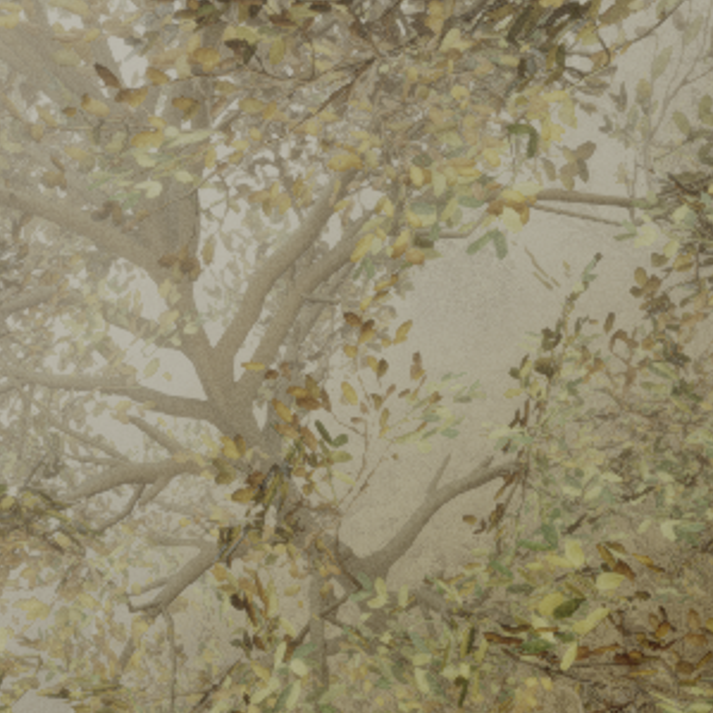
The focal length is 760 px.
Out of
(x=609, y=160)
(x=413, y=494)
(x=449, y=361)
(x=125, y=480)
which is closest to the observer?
(x=125, y=480)

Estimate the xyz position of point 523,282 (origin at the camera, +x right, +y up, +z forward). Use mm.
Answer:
(4087, 1768, 20498)

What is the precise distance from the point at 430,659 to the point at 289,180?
4.04 m

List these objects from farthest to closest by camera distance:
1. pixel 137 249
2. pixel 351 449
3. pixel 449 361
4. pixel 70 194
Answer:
pixel 449 361 > pixel 351 449 > pixel 70 194 > pixel 137 249

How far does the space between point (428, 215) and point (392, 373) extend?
16.9 m

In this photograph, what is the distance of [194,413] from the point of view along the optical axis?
22.4 feet

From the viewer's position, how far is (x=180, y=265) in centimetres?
508

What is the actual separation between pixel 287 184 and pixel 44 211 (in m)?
2.04

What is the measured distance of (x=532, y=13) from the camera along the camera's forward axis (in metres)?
3.81

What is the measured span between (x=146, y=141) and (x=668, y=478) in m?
4.81

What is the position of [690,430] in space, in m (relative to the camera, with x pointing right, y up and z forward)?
(3.04, -0.74, 7.51)

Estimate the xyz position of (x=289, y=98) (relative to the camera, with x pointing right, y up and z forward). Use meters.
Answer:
(-0.42, 1.45, 4.52)

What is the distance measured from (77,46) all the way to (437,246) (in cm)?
1456

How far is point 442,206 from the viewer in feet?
14.4

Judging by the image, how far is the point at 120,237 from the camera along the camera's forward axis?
21.3 ft

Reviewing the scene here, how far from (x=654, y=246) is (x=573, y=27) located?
13.3 meters

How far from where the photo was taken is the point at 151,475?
6066 millimetres

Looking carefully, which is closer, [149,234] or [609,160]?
[149,234]

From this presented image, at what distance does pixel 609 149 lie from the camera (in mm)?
28206

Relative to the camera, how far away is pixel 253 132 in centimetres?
371

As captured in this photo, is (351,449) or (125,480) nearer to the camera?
(125,480)

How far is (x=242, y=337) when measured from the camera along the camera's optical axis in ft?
21.7

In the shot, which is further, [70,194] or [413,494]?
[413,494]
